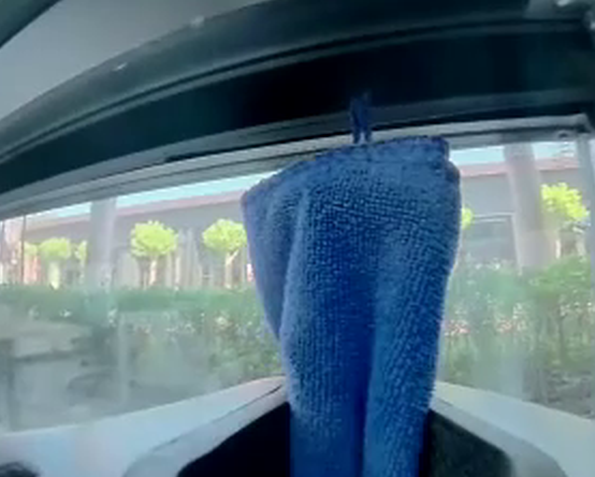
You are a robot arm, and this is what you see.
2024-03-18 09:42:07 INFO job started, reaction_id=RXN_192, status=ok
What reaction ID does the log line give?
The reaction ID is RXN_192.
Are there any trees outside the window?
Yes, there are several small trees outside.
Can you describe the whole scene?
A textured blue cloth with a small loop at its top hangs in the middle of the view, with a dark band above it and white and black surfaces below. Behind it, a wide window looks out on hedges, small bright green trees and a long low building in daylight.
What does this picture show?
A blue cloth hangs in front of a wide window that looks out on greenery and a building.
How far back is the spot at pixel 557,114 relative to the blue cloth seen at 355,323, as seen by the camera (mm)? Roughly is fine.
It's 32 millimetres deeper.
